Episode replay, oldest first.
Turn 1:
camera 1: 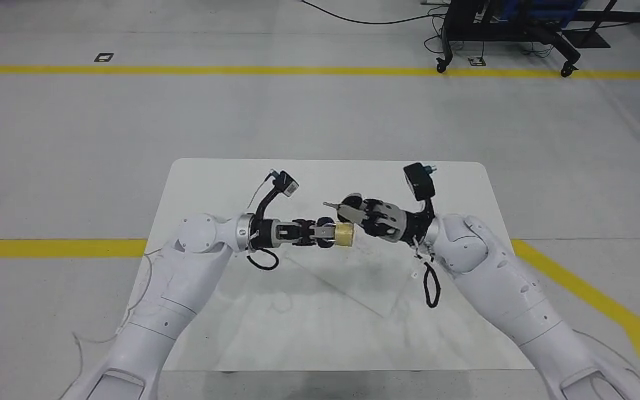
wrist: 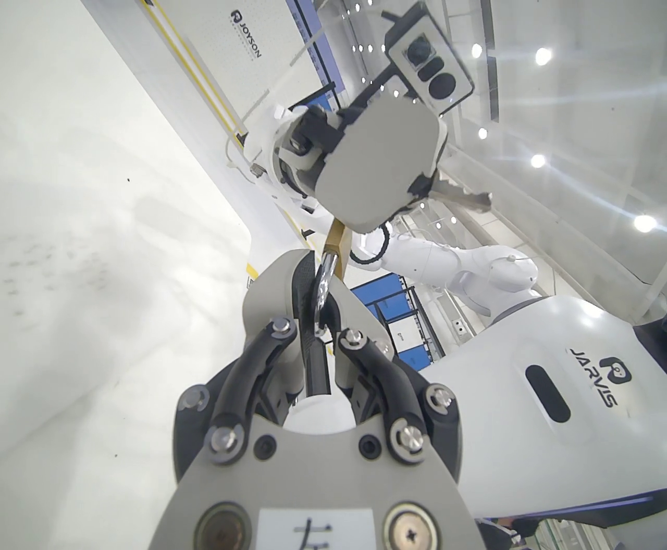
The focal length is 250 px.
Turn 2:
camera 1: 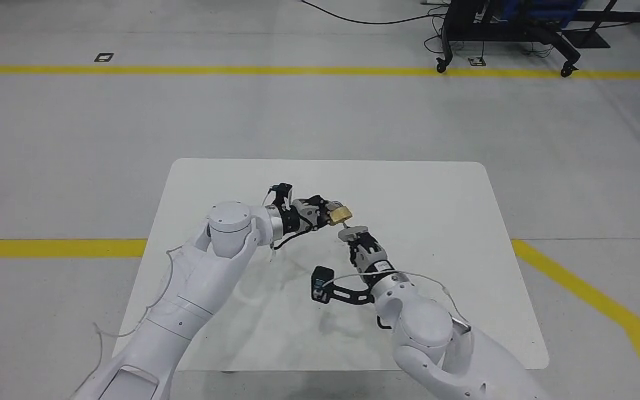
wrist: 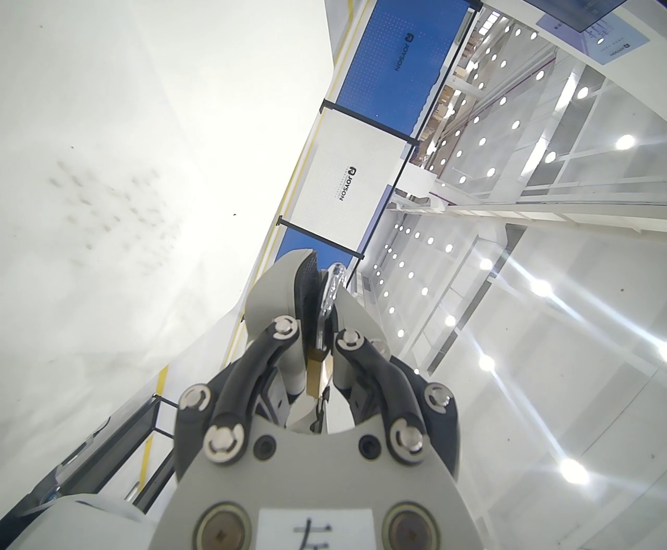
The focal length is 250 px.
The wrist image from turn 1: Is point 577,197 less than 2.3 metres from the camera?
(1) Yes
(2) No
2
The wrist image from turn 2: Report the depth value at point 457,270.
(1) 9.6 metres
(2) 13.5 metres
1
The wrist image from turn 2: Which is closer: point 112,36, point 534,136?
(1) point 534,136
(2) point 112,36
2
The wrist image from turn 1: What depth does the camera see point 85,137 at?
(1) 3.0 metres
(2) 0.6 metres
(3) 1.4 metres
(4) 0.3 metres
4
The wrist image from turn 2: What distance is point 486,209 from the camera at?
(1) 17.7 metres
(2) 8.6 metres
2
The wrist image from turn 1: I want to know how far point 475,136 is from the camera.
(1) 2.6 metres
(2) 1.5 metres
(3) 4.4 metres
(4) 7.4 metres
4
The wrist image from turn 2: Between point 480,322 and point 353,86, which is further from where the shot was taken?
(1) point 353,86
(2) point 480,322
2
